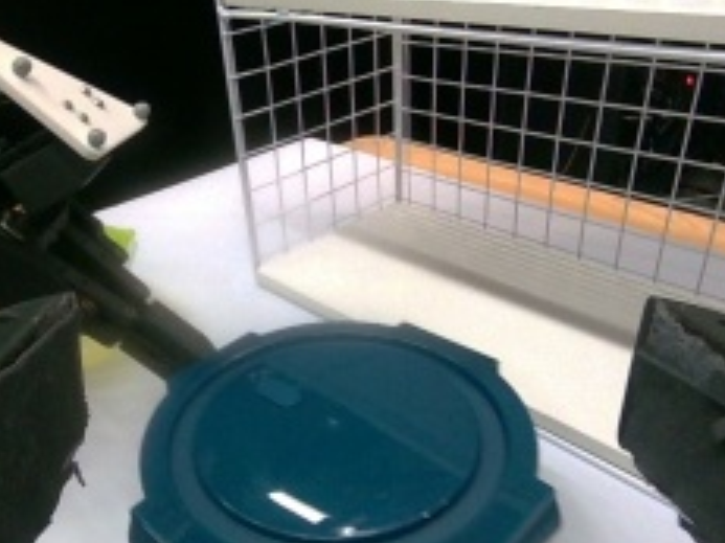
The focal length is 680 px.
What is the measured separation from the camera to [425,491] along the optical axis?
0.23 m

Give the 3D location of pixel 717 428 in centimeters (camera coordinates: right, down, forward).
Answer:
(4.0, 1.8, 8.1)

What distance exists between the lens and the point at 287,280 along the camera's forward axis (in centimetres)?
47.1

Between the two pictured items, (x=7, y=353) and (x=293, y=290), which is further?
(x=293, y=290)

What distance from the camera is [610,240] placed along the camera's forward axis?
0.52 meters

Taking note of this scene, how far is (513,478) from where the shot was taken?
0.770ft

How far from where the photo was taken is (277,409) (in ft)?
0.87

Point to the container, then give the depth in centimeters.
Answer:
(312,409), 26.6 centimeters

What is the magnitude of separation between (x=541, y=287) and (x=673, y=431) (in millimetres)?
368

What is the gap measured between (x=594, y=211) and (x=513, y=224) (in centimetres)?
7.1

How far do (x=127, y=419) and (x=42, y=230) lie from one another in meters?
0.14

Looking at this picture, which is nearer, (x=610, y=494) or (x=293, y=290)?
(x=610, y=494)

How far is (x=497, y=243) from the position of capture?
0.51 meters

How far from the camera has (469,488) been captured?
0.761 ft

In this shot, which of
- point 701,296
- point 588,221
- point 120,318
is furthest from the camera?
point 588,221

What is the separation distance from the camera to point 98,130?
0.24 m

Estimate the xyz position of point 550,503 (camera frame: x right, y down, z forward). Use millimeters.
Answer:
(61, 76, 228)

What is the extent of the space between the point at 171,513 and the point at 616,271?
344 millimetres
